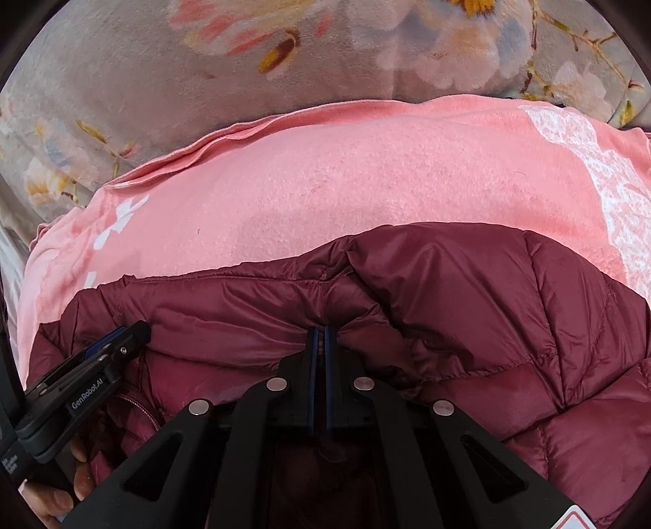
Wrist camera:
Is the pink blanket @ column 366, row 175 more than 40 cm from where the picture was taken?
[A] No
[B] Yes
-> A
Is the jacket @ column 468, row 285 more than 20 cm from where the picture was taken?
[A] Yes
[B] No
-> B
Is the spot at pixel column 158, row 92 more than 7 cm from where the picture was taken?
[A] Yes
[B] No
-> A
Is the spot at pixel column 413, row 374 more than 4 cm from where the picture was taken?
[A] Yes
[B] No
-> A
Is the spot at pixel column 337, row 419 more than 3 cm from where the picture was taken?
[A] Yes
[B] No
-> A
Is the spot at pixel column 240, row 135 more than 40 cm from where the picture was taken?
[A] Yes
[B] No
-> B
